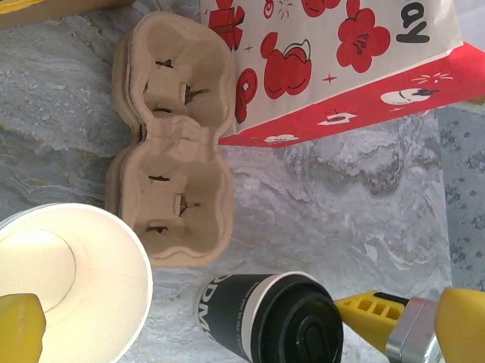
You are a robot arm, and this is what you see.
In the camera image, which one lacks the other on its left side: the black lid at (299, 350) or the brown pulp cup carrier?
the brown pulp cup carrier

Sweeping a ruler's edge bottom-to-top across the picture, which object does it meet first, the brown pulp cup carrier or the black lid?
the black lid

Which direction, right or left as seen in the image, should the black lid be nudged to get it closer to the brown pulp cup carrier?
left

Using top-left origin pixel coordinates, which of the brown pulp cup carrier or the black lid has the minimum vertical coordinate?
the brown pulp cup carrier

